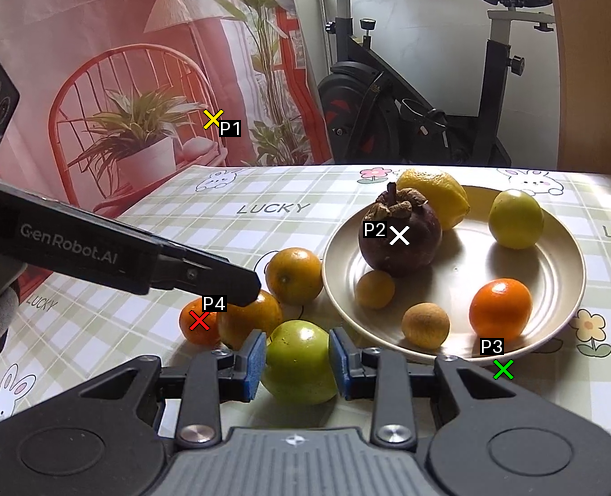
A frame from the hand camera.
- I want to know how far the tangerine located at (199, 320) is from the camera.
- Somewhere near 22.0 cm.
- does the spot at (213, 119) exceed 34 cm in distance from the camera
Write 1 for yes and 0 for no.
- 1
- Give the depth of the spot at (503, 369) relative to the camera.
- Approximately 16.0 cm.
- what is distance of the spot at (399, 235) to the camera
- Looks like 21.0 cm.
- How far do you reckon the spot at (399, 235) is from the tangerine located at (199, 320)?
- 14.6 cm
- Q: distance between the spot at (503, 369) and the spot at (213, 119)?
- The distance is about 79.5 cm.
